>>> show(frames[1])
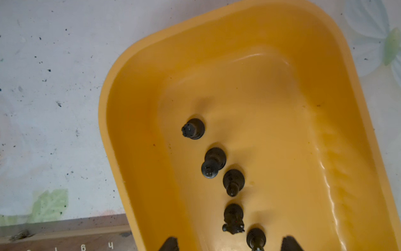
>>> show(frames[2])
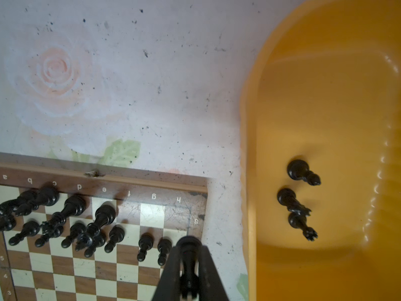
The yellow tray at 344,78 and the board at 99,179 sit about 9.7 inches from each other.
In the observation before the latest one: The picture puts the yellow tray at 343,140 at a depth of 5.7 inches.
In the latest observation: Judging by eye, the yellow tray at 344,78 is 6.4 inches from the camera.
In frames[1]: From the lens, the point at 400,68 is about 6.7 inches away.
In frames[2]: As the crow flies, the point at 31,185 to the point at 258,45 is 10.0 inches.
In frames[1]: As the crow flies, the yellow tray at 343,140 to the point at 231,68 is 4.2 inches.
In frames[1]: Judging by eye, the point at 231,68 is 7.5 inches from the camera.
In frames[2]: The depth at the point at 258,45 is 6.2 inches.
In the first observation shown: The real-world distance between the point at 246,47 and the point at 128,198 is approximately 5.5 inches.
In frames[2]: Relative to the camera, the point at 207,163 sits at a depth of 7.0 inches.
